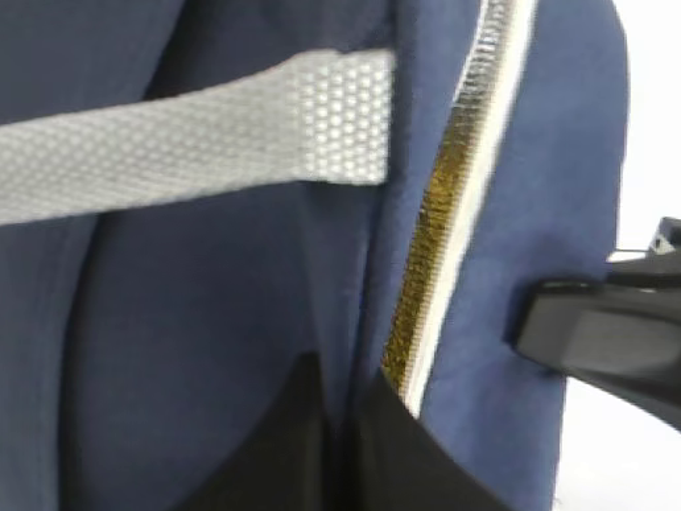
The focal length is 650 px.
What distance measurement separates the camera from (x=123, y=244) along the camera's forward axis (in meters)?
0.125

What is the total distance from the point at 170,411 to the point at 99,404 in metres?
0.015

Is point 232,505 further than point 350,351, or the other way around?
point 350,351

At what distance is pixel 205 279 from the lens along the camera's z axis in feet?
0.410

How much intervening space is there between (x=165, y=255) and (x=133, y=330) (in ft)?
0.055

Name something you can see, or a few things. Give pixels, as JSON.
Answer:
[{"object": "zipper band", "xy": [453, 180]}]

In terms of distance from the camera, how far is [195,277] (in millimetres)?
125

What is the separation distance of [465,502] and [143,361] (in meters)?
0.078

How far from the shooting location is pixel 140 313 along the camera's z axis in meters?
0.127

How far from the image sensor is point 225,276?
0.124 metres

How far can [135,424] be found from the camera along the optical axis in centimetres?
13.2

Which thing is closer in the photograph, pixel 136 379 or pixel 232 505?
pixel 232 505

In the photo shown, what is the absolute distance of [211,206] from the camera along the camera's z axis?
0.121 m

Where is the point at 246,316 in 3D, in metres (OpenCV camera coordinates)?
(-0.018, 0.012, 0.125)

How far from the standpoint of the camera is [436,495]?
7.3cm

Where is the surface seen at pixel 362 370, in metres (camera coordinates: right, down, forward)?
(0.004, 0.019, 0.105)

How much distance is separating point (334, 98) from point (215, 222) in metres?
0.036
